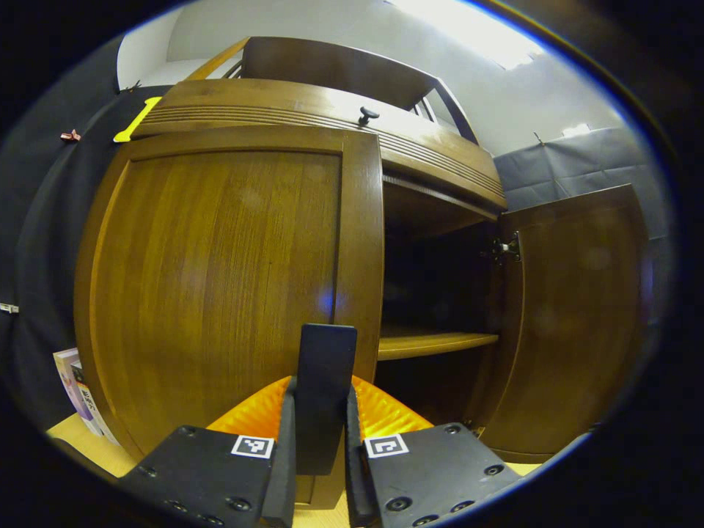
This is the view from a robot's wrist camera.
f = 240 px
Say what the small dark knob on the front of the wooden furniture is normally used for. Pulling open a drawer
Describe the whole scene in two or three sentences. A brown wooden cabinet fills most of the view, with its right door swung open to show a dark interior with a shelf, and its left door panel facing the camera. A black gripper with orange parts and two printed square markers holds a flat black object in the foreground. Dark cloth hangs on both sides, and a bright ceiling light shines above.
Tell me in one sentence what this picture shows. A fisheye view shows a gripper holding a flat black object in front of a brown wooden cabinet whose right door is open.
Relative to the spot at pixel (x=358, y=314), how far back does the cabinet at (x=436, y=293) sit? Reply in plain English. By about 34.0 cm.
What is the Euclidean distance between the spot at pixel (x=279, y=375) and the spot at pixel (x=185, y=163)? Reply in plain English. It comes to 20.8 cm.
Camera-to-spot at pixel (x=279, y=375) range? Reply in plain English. 13.7 cm.
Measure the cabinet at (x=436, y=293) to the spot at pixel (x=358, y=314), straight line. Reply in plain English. approx 38.8 cm
